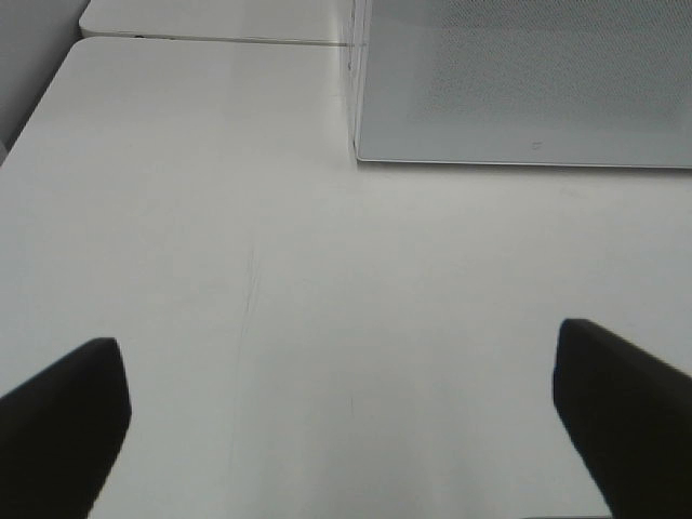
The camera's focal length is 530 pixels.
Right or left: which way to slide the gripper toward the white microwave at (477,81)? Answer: Right
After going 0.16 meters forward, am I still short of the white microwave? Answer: Yes
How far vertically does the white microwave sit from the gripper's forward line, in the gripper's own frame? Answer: 0.034 meters up
